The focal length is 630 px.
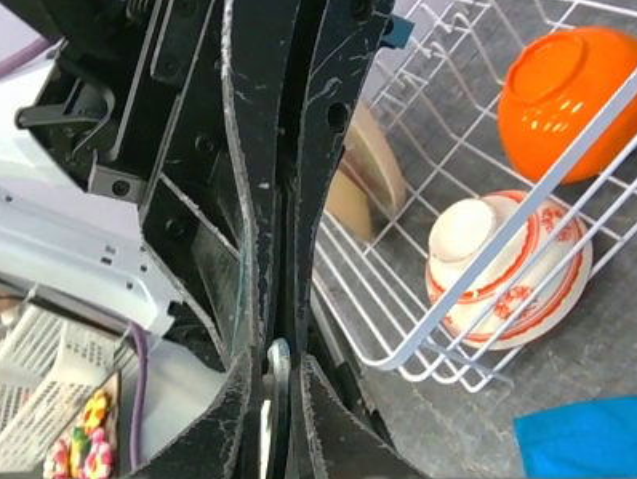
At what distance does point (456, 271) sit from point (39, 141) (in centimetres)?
25.3

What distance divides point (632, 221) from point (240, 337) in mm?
335

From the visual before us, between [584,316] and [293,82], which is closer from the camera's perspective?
[293,82]

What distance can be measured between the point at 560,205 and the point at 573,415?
0.463 feet

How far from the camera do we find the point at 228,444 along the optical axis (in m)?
0.091

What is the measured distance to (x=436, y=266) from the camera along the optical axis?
16.40 inches

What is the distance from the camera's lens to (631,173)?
1.397ft

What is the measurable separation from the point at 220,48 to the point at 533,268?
0.259 metres

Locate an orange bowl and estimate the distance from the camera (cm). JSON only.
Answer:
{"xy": [580, 77], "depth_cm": 40.8}

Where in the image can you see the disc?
(279, 407)

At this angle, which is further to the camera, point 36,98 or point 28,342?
point 28,342

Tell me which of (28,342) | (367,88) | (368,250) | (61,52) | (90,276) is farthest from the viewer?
(28,342)

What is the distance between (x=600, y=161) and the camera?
41.6 centimetres

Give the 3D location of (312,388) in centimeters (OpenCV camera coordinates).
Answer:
(-0.1, 3.0, 12.4)

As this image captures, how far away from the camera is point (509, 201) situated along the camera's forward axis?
1.335ft

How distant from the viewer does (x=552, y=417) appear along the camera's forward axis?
37.3 cm

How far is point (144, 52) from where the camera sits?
20.0 centimetres

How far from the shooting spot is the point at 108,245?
0.496 meters

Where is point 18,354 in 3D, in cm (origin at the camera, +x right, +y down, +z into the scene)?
(-54.9, 21.0, 110.3)
